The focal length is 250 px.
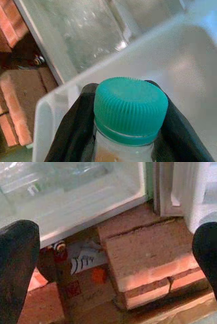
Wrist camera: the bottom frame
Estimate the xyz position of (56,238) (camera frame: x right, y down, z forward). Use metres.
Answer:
(-0.099, -0.009, 0.469)

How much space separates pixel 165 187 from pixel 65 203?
19.9 centimetres

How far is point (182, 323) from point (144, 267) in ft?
0.69

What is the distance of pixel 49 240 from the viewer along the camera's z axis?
0.47m

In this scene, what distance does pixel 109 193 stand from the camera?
1.599ft

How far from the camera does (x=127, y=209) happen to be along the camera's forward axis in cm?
49.6

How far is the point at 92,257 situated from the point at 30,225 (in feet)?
1.96

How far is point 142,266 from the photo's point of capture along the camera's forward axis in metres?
0.45

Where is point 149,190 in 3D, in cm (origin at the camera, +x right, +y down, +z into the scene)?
(7.6, -9.8, 46.1)

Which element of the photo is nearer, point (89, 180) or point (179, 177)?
point (179, 177)

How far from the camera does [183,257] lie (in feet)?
1.48

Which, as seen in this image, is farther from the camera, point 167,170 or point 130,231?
point 130,231

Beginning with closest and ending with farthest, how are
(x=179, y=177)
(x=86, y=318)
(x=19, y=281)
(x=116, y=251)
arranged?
(x=19, y=281) < (x=179, y=177) < (x=116, y=251) < (x=86, y=318)

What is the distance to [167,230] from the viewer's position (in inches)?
18.83

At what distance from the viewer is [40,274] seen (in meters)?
0.57

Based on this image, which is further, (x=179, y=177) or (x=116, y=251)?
(x=116, y=251)

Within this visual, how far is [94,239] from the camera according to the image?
724 millimetres

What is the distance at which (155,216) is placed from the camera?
49.7 cm

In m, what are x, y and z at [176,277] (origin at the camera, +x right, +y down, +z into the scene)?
(0.131, 0.067, 0.498)

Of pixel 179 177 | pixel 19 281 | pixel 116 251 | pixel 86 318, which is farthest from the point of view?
pixel 86 318

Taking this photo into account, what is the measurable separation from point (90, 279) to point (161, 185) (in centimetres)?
34.2

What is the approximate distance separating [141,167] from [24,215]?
0.24 m

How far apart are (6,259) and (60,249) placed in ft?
2.11
